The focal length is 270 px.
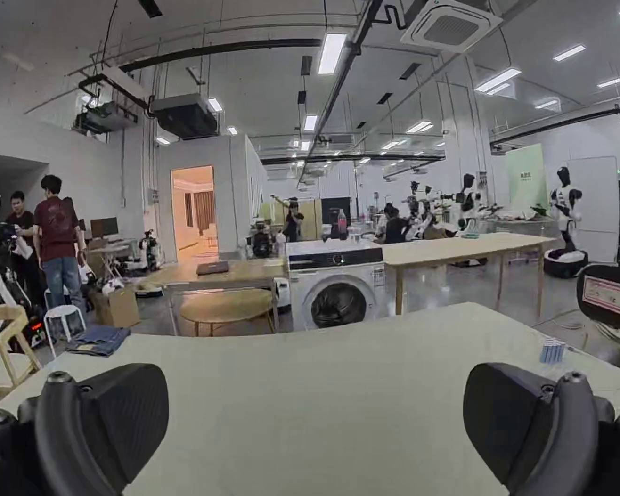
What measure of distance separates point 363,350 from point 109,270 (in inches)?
167.98

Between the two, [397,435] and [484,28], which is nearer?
[397,435]

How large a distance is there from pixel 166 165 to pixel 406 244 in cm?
608.1

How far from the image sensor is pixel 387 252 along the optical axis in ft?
6.558

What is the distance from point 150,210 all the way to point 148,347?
5.685 meters

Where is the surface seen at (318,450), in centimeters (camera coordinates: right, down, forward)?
(1.8, 46.0, 50.1)

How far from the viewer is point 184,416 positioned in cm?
59.8

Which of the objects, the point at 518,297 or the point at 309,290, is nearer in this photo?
the point at 309,290

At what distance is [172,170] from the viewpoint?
234.34 inches

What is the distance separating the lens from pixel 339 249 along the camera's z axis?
64.91 inches

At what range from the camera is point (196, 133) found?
18.381 ft

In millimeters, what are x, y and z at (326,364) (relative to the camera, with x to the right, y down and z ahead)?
(56, 408, 886)

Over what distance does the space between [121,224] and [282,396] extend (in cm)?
623.0

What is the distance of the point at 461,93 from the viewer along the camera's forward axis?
554.0 centimetres

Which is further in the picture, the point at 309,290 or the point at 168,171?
the point at 168,171

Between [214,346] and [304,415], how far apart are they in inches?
22.26

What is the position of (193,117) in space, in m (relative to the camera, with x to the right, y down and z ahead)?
(-2.439, -2.690, 4.816)

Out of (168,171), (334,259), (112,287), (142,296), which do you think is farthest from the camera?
(168,171)

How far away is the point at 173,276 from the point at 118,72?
3530 millimetres

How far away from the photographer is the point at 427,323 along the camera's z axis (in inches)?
43.77

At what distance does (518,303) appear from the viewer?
91.54 inches

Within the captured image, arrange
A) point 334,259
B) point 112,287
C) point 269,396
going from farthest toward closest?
point 112,287, point 334,259, point 269,396

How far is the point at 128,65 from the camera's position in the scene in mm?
2906
